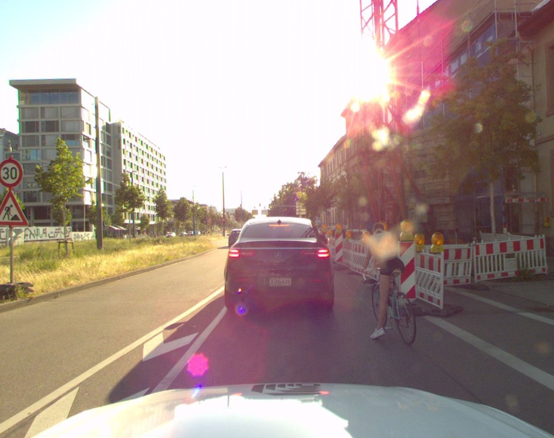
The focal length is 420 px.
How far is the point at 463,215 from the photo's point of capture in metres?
18.1

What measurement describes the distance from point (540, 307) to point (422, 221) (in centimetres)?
755

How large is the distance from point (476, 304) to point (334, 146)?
50.1 meters

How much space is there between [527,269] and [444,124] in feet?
14.9

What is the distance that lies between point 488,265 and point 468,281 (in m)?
1.18

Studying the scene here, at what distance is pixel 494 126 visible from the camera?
12799mm

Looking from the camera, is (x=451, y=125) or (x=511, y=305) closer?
(x=511, y=305)

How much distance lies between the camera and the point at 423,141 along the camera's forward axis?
16.7m

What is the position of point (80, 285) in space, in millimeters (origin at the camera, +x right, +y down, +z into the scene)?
(-4794, 1611, 10335)

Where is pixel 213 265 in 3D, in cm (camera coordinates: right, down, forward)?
(-254, 185, 1706)

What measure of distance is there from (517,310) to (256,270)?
4729 mm

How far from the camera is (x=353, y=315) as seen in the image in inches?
286

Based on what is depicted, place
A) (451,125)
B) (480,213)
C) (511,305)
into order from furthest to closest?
(480,213) > (451,125) > (511,305)

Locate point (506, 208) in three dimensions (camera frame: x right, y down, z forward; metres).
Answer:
(8.10, -0.35, 14.78)

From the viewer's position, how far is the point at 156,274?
45.5 feet

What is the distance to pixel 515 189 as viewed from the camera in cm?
1785

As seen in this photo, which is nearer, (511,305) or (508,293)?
(511,305)

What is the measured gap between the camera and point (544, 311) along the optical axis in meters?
7.31

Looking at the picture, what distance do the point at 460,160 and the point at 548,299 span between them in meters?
5.18

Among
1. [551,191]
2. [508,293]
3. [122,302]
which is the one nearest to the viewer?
[122,302]

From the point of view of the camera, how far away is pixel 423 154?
1668cm

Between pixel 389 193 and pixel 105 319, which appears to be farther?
pixel 389 193

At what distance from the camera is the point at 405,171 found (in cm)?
1530
